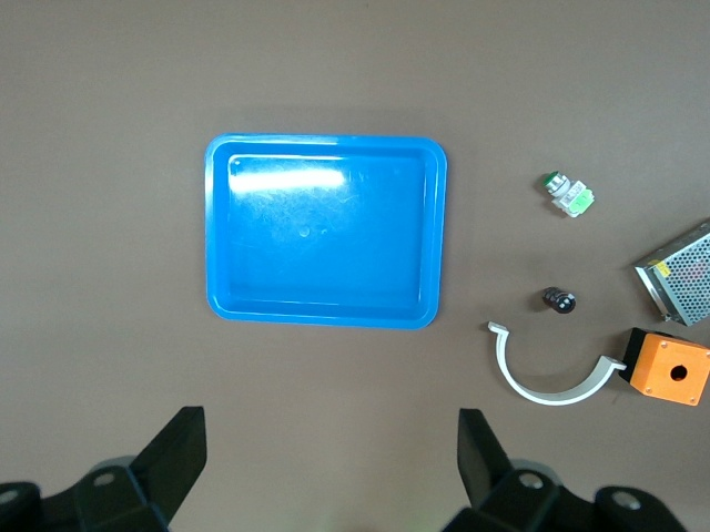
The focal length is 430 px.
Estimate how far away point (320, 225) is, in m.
0.626
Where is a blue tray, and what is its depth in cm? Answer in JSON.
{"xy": [324, 232], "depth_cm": 62.8}
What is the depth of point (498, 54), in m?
0.576
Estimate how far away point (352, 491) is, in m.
0.687
